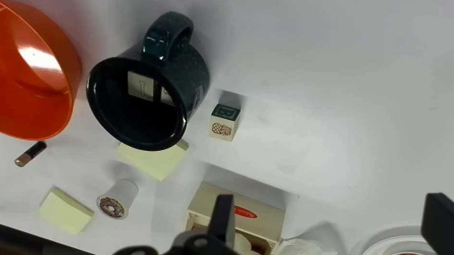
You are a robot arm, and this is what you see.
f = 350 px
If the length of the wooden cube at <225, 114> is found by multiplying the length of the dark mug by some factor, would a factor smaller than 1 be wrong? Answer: no
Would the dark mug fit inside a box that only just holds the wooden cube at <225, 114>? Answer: no
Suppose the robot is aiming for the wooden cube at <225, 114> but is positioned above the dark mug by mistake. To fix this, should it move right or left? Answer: right
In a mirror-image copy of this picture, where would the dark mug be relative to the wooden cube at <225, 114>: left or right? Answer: right
